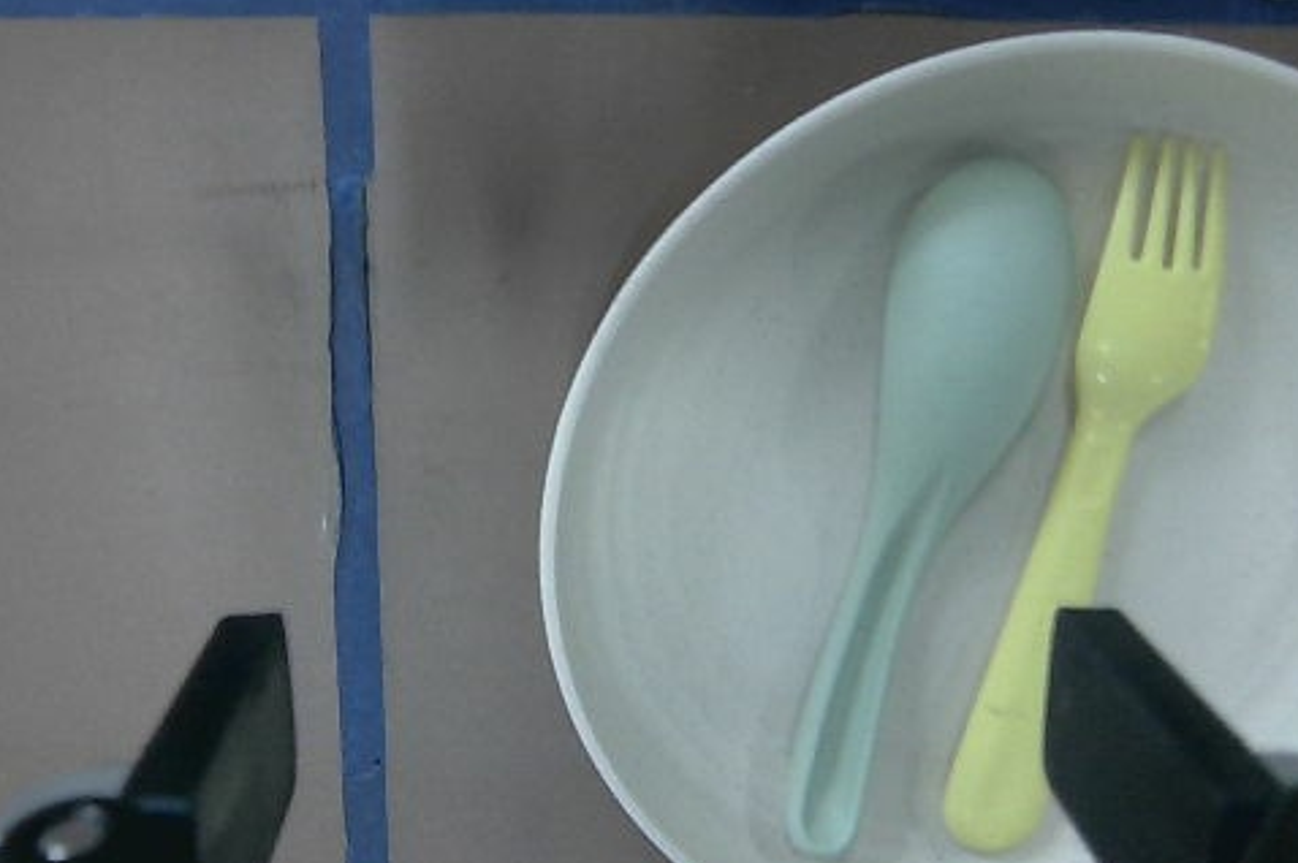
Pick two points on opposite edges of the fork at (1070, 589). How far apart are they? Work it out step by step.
Physical size ≈ 15.5 cm
Edge pixels: (996, 850), (1199, 145)
Size in the image = √((1199 - 996)² + (850 - 145)²) = 734 px
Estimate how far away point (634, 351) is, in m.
0.252
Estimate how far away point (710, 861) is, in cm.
26.3
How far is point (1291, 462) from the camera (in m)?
0.272
